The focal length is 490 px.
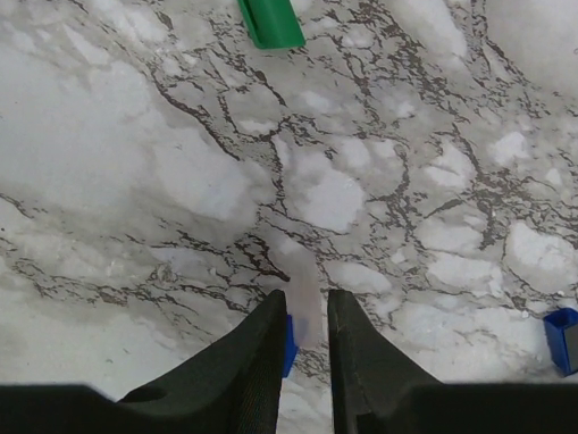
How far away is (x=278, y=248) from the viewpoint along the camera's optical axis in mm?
173

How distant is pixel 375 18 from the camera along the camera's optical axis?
0.523 feet

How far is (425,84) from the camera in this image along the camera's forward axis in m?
0.166

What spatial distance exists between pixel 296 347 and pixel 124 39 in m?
0.117

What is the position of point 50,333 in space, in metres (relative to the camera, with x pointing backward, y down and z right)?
(-0.169, 0.039, -0.079)

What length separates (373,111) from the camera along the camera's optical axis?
0.546ft

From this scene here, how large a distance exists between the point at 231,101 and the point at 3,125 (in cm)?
6.7

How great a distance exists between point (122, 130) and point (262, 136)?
0.043m

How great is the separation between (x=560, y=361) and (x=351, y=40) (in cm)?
15.3

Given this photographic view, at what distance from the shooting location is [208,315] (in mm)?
175

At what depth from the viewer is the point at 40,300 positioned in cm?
16.6

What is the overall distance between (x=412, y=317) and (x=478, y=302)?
2.8 centimetres

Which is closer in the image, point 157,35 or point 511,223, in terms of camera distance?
point 157,35

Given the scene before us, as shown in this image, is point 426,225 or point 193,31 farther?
point 426,225

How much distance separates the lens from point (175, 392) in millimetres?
74

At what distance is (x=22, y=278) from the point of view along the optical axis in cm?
16.4

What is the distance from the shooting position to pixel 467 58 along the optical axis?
0.545 ft

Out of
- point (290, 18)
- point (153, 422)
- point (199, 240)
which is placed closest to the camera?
point (153, 422)

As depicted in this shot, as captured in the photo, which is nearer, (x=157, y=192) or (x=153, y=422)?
(x=153, y=422)

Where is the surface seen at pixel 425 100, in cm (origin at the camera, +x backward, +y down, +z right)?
(-16.8, -4.0, 4.7)

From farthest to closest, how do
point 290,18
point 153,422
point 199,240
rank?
point 199,240 > point 290,18 > point 153,422

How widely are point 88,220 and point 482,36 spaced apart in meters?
0.144

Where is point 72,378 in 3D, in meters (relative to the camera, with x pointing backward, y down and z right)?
(-0.174, 0.056, -0.075)
